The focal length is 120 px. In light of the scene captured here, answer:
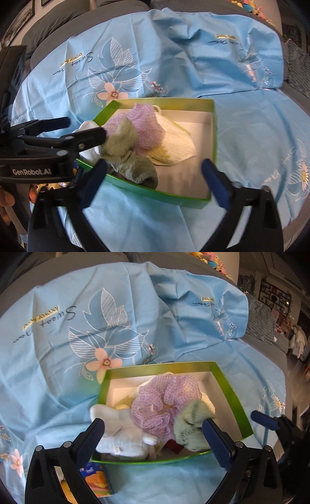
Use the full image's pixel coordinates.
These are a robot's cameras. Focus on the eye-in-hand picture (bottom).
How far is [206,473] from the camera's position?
0.168m

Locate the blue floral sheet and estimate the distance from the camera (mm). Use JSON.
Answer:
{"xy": [135, 310], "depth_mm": 247}

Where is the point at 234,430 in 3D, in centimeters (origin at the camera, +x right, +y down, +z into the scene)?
(17.2, 9.8, 19.9)

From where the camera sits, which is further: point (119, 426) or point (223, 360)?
point (223, 360)

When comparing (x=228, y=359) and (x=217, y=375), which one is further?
(x=228, y=359)

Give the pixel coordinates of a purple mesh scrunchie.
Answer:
[164, 399]

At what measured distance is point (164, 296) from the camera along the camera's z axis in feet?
1.002

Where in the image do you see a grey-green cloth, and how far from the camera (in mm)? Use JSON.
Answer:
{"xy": [190, 430], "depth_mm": 130}

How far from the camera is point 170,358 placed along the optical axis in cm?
42.5

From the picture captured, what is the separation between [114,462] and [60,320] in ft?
0.922

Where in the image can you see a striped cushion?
(261, 318)

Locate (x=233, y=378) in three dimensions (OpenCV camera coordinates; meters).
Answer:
(0.271, -0.019, 0.339)

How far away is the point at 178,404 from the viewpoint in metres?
0.174

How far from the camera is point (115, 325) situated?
0.240m

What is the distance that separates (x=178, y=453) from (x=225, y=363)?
0.368 meters

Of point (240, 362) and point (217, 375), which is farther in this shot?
point (240, 362)

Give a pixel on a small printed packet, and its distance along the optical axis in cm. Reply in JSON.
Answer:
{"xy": [95, 479], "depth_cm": 14.2}

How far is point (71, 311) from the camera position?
171 mm

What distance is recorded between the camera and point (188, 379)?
0.184 metres

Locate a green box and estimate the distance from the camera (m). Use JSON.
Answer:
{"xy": [228, 385], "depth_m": 0.226}

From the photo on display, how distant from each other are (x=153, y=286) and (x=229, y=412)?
0.356 m

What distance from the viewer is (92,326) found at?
0.686ft

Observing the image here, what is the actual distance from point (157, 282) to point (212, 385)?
0.356 m
